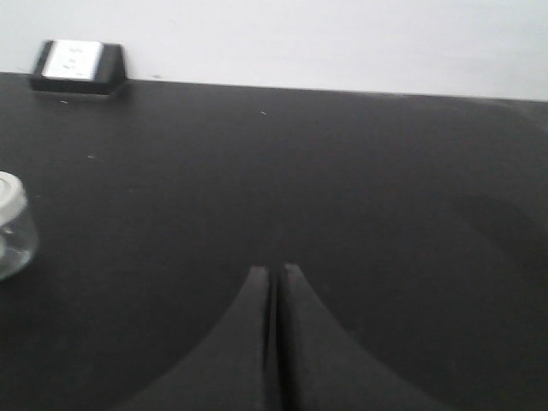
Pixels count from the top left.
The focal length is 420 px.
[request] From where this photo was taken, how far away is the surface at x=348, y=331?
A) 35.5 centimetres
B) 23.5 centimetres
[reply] A)
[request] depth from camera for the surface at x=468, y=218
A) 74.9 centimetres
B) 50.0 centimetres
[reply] B)
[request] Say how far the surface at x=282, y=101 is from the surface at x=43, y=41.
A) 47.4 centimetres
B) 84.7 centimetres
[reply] A)
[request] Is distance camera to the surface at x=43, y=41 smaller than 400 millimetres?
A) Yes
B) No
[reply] B)
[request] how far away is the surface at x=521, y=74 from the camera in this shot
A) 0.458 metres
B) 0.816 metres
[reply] B)
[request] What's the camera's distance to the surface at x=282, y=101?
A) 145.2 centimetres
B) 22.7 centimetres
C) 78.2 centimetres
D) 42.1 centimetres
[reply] C)
